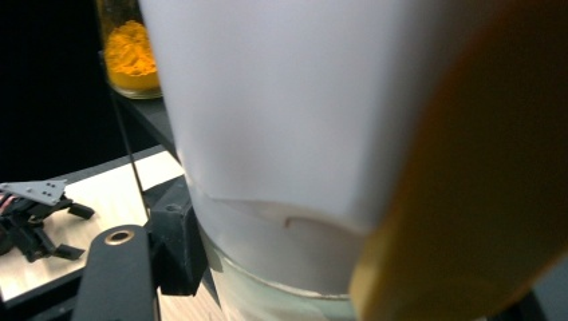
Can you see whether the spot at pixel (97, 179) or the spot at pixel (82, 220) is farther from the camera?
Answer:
The spot at pixel (97, 179).
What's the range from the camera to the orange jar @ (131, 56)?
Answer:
Roughly 10.3 in.
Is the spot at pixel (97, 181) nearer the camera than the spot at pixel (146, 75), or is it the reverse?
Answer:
The spot at pixel (146, 75).
